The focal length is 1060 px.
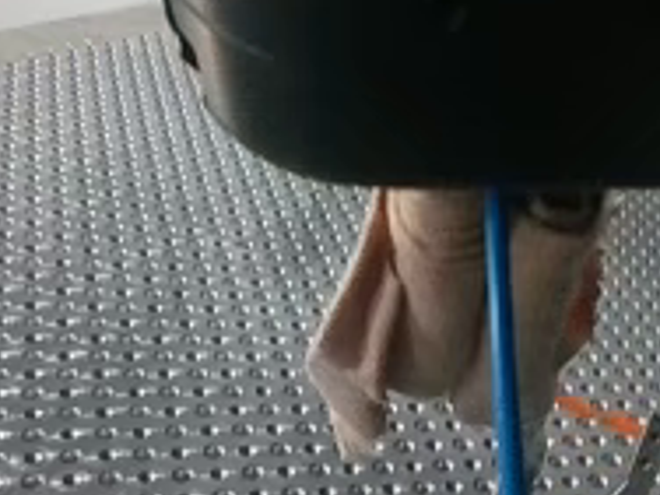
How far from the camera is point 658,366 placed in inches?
22.43

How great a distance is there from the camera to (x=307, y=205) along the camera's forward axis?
677mm

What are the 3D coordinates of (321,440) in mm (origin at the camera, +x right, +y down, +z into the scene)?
(-4, 85, 465)

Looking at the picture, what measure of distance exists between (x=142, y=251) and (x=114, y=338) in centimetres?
9.0

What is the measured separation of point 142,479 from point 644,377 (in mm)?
275

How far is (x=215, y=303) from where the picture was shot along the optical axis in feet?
1.814

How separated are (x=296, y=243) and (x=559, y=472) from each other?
22.3 centimetres

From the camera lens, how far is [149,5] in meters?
0.986

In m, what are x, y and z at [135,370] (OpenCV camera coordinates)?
(-0.088, 0.056, 0.491)

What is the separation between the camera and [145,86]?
810 mm

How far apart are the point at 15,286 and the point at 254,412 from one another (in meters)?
0.145

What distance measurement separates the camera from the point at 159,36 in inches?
35.97

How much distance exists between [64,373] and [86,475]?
71 millimetres

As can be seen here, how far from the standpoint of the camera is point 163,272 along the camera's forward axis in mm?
574

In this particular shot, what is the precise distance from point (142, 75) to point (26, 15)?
1.094m

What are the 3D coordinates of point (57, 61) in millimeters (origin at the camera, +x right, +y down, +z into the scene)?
(-201, -138, 821)

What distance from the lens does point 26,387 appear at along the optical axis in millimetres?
467

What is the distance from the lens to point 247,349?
20.46 inches
